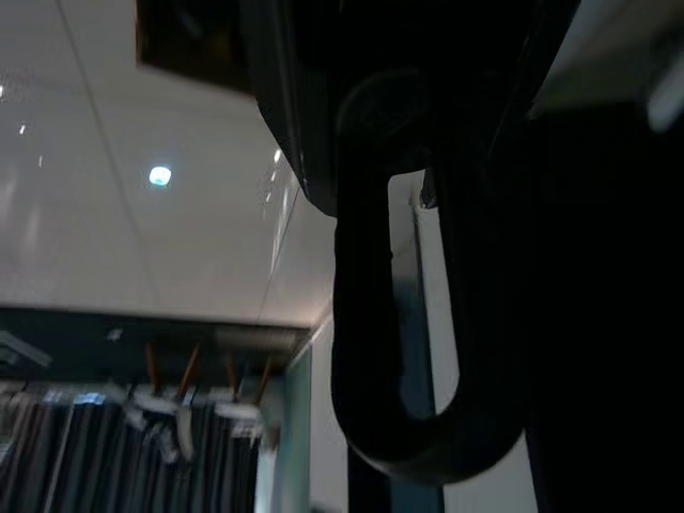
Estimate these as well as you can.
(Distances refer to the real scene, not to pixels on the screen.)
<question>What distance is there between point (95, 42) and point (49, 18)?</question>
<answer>Around 7.7 cm</answer>
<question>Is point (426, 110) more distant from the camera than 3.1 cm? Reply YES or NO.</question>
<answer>YES</answer>
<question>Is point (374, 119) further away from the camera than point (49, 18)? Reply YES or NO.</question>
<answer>NO</answer>
